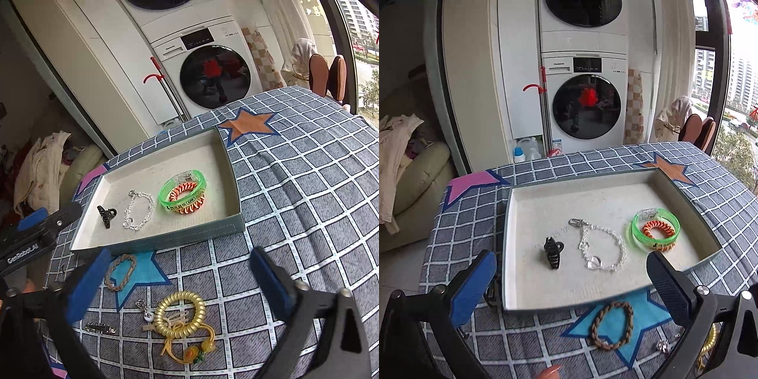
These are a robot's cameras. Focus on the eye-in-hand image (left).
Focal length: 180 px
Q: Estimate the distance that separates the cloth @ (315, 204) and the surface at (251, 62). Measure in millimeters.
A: Somewhere around 1250 millimeters.
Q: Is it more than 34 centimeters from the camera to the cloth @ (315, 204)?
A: nope
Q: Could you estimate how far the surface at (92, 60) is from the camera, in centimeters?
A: The surface at (92, 60) sits about 70 centimeters away.
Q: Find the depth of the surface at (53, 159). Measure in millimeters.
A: Maybe 918 millimeters.
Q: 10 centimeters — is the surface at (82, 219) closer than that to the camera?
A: nope
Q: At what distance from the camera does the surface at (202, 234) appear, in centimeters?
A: Looks like 20 centimeters.
